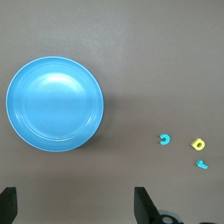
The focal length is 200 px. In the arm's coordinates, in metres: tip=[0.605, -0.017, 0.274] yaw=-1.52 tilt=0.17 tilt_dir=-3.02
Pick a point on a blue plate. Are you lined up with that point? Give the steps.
Blue plate: pixel (25, 83)
Going straight down, the gripper lands at: (82, 112)
Error right in the image ≈ -0.115 m
Error up in the image ≈ 0.065 m
Image right, in the arm's axes = (cos(yaw), sin(yaw)) = (cos(-1.52), sin(-1.52)) = (0.051, -0.999)
Image up, in the arm's axes = (-sin(yaw), cos(yaw)) = (0.999, 0.051)
Move = error right × image right + error up × image up = -0.115 × (0.051, -0.999) + 0.065 × (0.999, 0.051) = (0.059, 0.118) m
Goal = tip + move = (0.605, -0.017) + (0.059, 0.118) = (0.664, 0.101) m
Length of the move = √(0.059² + 0.118²) = 0.132 m
Lined up (within 0.02 m)? 0.132 ≥ 0.02, so no
